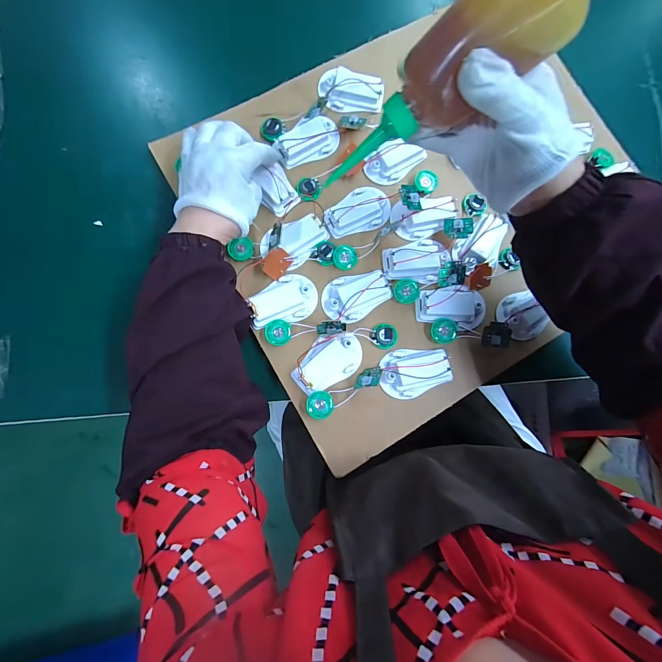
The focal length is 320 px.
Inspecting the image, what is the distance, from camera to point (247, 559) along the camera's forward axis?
9.10 inches

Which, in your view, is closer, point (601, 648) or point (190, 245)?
point (601, 648)

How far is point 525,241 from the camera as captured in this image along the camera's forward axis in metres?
0.27

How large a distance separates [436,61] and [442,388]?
0.29 m

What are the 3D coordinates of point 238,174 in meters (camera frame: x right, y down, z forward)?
(-0.089, -0.151, 0.314)

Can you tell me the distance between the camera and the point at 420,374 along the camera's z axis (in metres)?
0.35

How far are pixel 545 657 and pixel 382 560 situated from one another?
0.10 meters

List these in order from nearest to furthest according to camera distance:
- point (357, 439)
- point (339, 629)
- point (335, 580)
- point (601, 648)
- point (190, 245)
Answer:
point (601, 648), point (339, 629), point (335, 580), point (190, 245), point (357, 439)

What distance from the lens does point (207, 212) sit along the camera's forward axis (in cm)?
30.8

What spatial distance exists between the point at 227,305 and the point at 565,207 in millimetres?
284

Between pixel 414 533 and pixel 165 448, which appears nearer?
pixel 414 533

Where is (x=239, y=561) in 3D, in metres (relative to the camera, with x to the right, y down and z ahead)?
(-0.064, 0.160, 0.225)

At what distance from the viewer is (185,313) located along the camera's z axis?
0.936ft

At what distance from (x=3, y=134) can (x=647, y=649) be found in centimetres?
67.7

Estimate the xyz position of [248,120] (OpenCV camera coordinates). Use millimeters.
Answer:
(-98, -250, 385)

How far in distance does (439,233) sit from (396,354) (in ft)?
0.52

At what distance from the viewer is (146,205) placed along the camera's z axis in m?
0.38

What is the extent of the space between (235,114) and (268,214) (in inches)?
4.88

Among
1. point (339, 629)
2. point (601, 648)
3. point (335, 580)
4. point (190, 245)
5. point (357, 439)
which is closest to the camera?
point (601, 648)

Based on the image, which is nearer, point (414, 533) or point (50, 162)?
point (414, 533)

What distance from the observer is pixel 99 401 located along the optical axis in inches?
13.60

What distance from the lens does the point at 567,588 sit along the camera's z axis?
18.4 cm

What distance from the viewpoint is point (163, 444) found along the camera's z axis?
265mm
